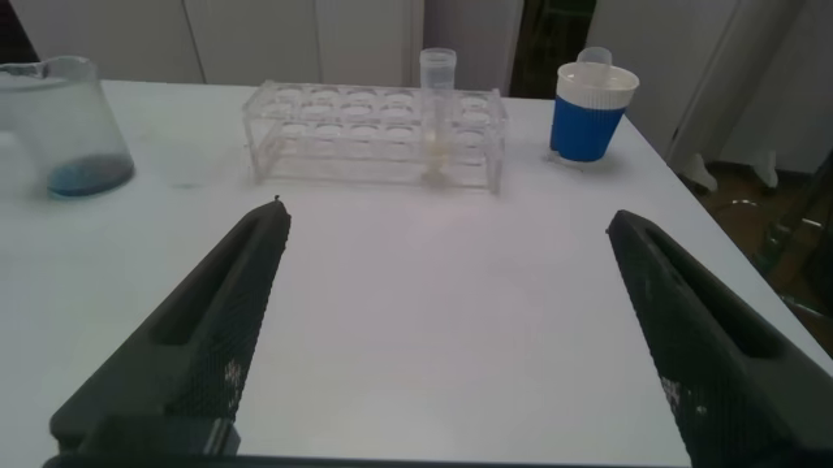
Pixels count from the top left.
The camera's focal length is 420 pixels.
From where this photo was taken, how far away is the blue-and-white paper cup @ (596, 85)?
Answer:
405 millimetres
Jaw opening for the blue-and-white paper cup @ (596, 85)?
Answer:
64 millimetres
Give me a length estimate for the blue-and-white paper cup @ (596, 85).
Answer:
96 millimetres
